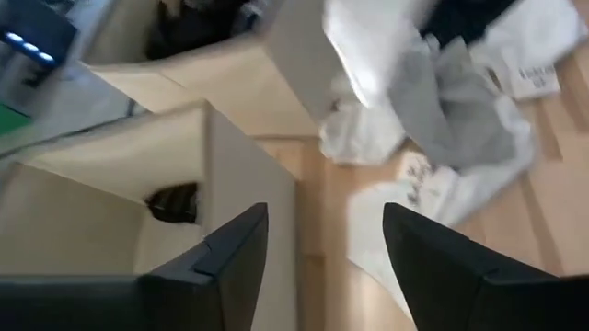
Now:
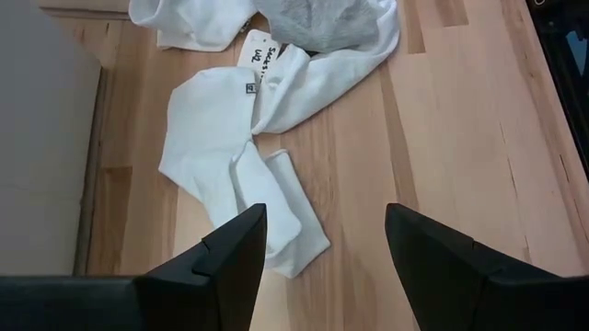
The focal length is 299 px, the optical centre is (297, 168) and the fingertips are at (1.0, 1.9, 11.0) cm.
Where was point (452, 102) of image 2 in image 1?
out of view
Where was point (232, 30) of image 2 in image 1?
[389, 149]
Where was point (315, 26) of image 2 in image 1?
[460, 149]
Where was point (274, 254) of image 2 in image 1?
out of view
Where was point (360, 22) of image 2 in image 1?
[500, 145]
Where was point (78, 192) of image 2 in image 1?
[291, 270]
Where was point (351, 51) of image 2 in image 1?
[494, 167]
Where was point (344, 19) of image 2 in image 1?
[486, 144]
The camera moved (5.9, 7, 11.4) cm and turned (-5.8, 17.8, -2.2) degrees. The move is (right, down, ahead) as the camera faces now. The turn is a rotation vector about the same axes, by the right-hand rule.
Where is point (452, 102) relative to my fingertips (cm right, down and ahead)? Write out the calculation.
In image 1: out of view, so can't triangulate
Estimated depth: about 25.0 cm
Right of the camera: about 13.1 cm
Down from the camera: about -5.6 cm
Offset = (right, down, depth) - fingertips = (13.1, -5.6, 25.0) - (1.0, 1.9, 11.0) = (12.1, -7.5, 14.0) cm
Is that point where the fingertips would close? no
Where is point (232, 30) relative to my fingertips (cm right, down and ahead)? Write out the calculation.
In image 1: (389, 149)
Lens distortion: small
Corrected for the turn = (389, 149) rotated by (5.8, -17.8, 2.2) degrees = (295, 121)
Disparity in y = 121 - 30 = 91 px
Pixels from centre = 121 - 168 = -47 px
Depth = (focal length * move down - pixels from centre * move ahead) / disparity = (299 * 7 - (-47) * 11.4) / 91 = (2093 - (-535.8)) / 91 = 2628.8 / 91 = 28.9 cm
Right of the camera: about -6.3 cm
Down from the camera: about -13.5 cm
Offset = (right, down, depth) - fingertips = (-6.3, -13.5, 28.9) - (1.0, 1.9, 11.0) = (-7.3, -15.4, 17.9) cm
Is that point where the fingertips would close? no
